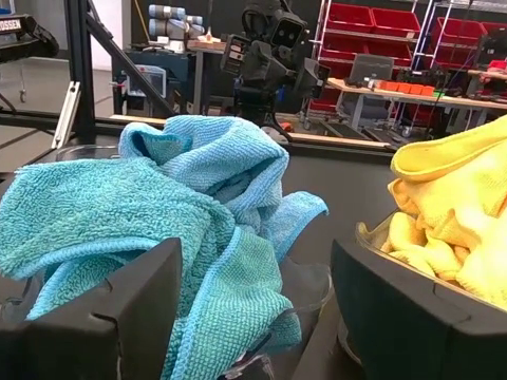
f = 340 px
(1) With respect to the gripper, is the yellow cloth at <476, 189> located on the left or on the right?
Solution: right
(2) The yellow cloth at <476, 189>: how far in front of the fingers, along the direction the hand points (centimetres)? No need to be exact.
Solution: roughly 15 centimetres
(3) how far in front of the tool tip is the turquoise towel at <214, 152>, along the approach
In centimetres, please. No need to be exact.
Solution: roughly 12 centimetres
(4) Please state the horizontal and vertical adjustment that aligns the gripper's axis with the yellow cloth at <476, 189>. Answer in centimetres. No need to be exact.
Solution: right by 19 centimetres and down by 4 centimetres
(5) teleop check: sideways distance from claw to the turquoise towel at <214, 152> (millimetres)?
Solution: left by 18 millimetres
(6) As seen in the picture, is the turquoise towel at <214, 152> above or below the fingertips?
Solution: above
